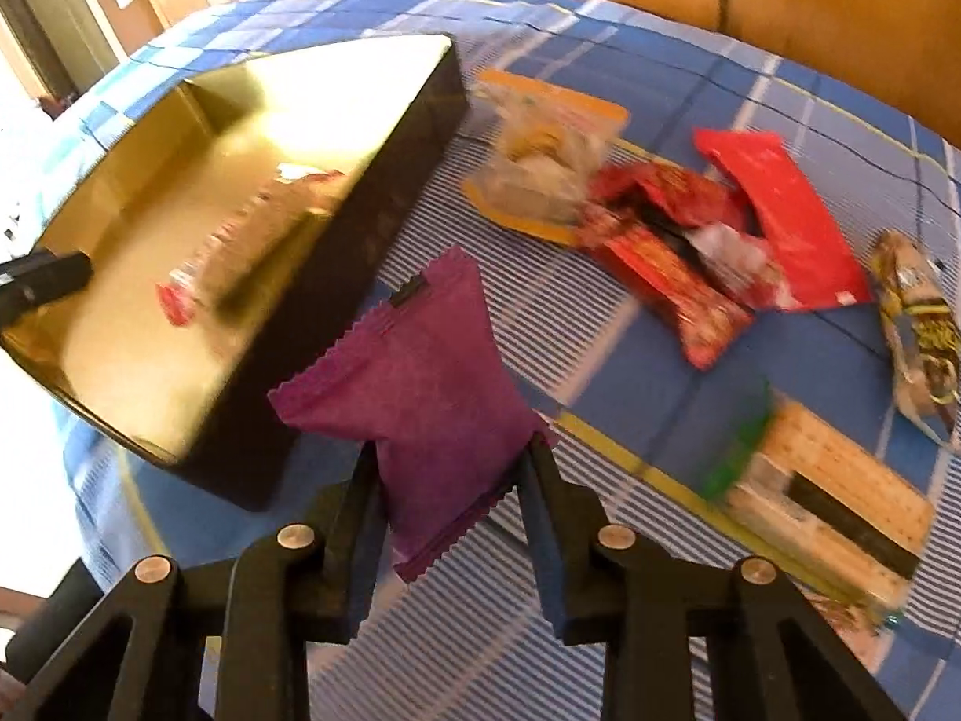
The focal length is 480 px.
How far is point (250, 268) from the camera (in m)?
0.250
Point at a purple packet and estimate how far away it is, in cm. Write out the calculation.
Position in the image: (418, 382)
Edges: (359, 319), (499, 497)
Size in pixels = sqrt((499 - 359)^2 + (497 - 319)^2) = 226 px
Actual size: about 5.1 cm
Depth = focal length * actual size / size in pixels = 480 * 5.1 / 226 = 10.8 cm
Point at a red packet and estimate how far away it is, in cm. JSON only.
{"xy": [811, 251], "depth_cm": 18.3}
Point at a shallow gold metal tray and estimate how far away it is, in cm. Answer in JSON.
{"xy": [144, 378], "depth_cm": 22.5}
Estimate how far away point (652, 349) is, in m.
0.184
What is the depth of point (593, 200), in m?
0.207
